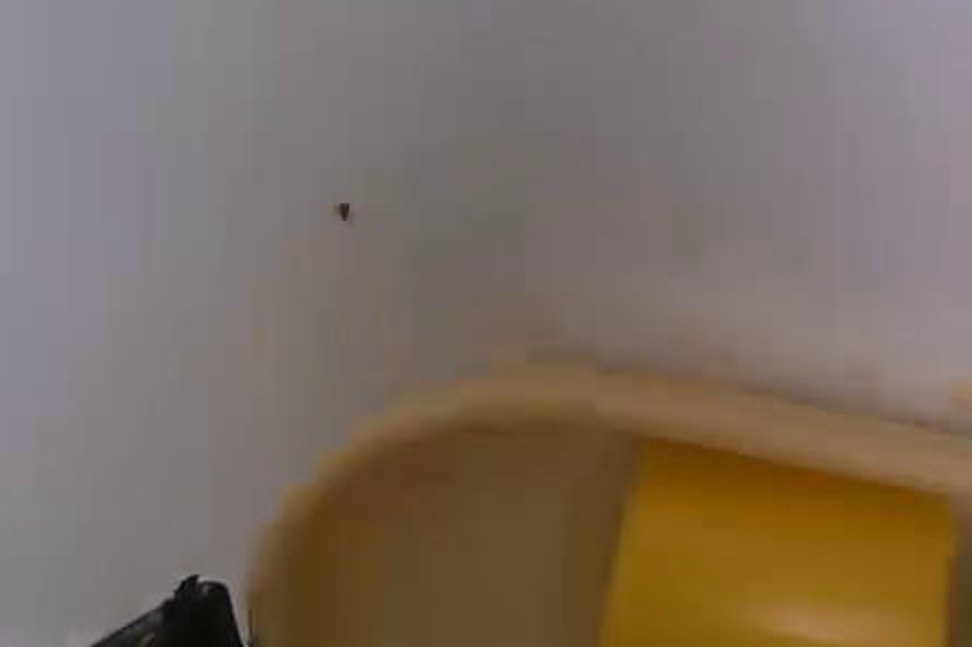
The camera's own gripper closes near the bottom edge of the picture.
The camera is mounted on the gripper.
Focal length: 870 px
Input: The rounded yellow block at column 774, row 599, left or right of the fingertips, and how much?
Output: Roughly 0.5 inches right.
